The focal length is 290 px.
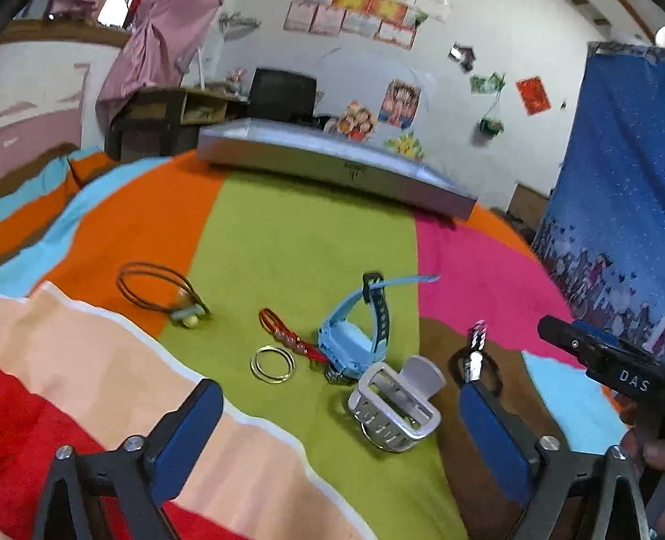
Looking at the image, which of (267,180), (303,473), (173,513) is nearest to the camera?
(173,513)

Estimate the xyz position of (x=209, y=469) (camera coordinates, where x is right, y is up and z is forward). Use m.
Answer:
(-0.064, -0.099, 0.111)

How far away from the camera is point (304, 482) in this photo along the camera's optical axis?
0.120 m

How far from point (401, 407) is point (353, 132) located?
214.3 centimetres

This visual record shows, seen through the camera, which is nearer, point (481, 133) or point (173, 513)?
point (173, 513)

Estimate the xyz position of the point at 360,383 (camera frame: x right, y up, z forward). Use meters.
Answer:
(0.018, -0.072, 0.173)

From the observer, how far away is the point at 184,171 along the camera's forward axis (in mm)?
297

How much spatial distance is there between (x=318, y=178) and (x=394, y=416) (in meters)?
0.249

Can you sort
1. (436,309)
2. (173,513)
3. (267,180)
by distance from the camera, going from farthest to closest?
1. (267,180)
2. (436,309)
3. (173,513)

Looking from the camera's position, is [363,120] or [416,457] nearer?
[416,457]

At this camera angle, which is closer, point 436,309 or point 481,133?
point 436,309

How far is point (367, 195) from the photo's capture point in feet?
1.081

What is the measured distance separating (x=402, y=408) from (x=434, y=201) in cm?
24.4

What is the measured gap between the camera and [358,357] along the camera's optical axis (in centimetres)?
21.0

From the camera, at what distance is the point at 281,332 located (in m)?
0.220

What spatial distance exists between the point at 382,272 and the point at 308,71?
2.103 meters

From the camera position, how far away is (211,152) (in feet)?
0.935

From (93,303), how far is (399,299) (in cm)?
26.7

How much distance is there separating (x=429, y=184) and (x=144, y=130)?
3.673ft

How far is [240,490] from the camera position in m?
0.105

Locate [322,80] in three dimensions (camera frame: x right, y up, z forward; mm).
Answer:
(-85, 1409, 1794)

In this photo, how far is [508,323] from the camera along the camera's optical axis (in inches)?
11.41

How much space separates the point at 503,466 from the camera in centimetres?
6.2
